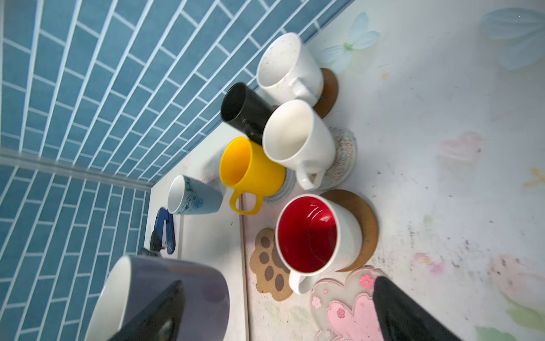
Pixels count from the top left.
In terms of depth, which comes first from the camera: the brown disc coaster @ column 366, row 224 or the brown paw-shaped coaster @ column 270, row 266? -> Going with the brown disc coaster.
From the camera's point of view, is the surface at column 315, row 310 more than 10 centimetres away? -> yes
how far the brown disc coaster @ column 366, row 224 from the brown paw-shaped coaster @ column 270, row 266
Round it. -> approx 18 centimetres
